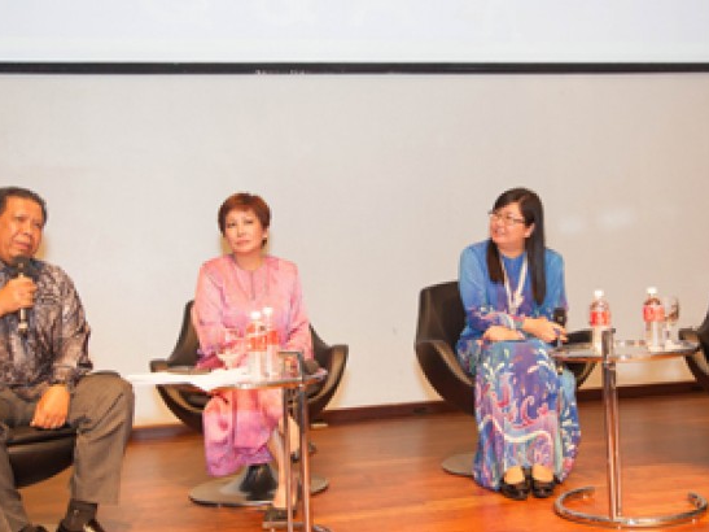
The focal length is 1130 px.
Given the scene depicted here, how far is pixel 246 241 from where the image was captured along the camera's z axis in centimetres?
458

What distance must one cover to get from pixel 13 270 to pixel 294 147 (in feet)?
7.73

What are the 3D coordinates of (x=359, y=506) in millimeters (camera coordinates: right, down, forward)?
(21, 946, 4463)

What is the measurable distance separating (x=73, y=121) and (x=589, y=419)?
10.6ft

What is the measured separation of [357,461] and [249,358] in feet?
6.68

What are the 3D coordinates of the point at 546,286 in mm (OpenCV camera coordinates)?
(847, 89, 4975)

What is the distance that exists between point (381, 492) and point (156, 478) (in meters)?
1.13

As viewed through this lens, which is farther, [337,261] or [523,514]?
[337,261]

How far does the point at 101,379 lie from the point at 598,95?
378cm

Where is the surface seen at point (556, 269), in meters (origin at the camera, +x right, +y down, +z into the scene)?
(0.90, 0.01, 5.01)

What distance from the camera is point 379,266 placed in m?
6.43

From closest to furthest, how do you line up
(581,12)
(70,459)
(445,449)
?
(70,459), (445,449), (581,12)

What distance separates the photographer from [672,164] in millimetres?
6780

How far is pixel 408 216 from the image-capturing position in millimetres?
6462

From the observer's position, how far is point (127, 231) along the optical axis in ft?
20.1

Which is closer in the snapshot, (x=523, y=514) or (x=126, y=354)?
(x=523, y=514)

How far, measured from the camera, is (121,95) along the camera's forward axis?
608cm

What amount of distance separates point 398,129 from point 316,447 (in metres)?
1.87

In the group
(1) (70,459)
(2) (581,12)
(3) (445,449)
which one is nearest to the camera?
(1) (70,459)

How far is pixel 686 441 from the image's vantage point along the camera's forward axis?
546 cm

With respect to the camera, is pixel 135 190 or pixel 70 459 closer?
pixel 70 459

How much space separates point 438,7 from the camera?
6412 mm

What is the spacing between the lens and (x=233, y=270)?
4.69m
